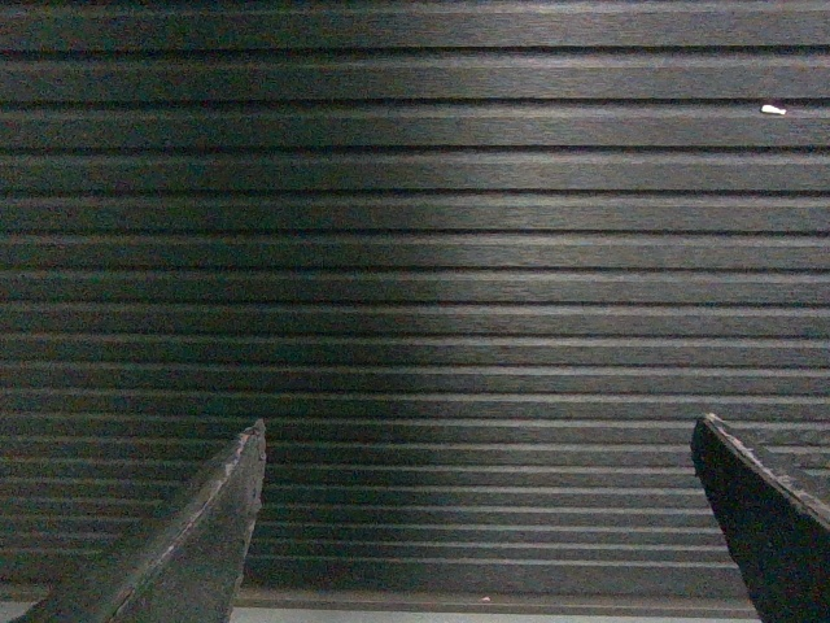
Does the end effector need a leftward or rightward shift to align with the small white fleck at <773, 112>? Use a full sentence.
Compared with the jaws, the small white fleck at <773, 112> is off to the right.
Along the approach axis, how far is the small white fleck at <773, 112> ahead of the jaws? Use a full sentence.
In the pointing direction, the distance still to close between the jaws and the small white fleck at <773, 112> is 202 millimeters.
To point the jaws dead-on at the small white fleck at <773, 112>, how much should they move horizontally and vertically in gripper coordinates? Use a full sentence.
In the gripper frame, pointing the fingers straight at the small white fleck at <773, 112> calls for a shift of 160 millimeters right and 31 millimeters up.
